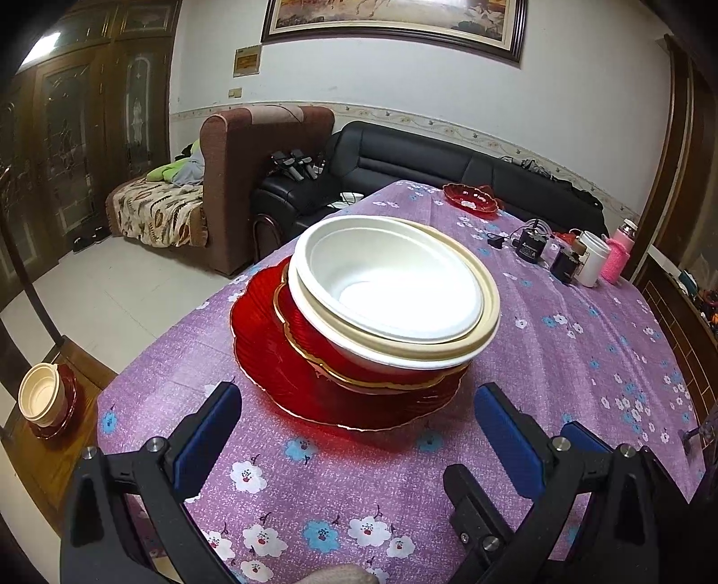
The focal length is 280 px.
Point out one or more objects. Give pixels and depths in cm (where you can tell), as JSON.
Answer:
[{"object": "small red dish", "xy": [471, 198], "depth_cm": 71.7}, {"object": "purple flowered tablecloth", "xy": [359, 494], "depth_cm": 15.5}, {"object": "white bowl", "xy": [386, 278], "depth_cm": 23.3}, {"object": "cream-rimmed bowl", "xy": [487, 314], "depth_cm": 16.9}, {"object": "large red plate", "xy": [269, 373], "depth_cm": 19.6}, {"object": "gold-rimmed red dish", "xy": [310, 333]}]

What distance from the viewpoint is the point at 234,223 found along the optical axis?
50.74 inches

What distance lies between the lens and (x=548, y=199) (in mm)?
1248

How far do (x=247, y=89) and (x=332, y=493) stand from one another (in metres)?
2.642

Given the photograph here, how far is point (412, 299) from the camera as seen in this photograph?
221mm

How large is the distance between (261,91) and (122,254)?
5.595 ft

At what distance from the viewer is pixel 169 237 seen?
1.391 m

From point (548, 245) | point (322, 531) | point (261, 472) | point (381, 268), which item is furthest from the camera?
point (548, 245)

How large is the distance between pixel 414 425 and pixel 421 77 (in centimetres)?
192.8

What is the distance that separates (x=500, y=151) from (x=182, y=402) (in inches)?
75.57

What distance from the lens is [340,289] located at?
0.217 m

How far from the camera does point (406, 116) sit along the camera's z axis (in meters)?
1.498

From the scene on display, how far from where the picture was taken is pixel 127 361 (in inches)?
37.21

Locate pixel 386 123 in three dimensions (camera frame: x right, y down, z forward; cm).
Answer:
(18.9, -120.7, 157.6)

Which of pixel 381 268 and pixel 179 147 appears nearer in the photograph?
pixel 381 268

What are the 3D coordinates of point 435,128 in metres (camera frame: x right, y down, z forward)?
(0.498, -1.127, 1.483)

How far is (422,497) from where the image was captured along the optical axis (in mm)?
157

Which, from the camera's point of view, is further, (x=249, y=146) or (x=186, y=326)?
(x=249, y=146)
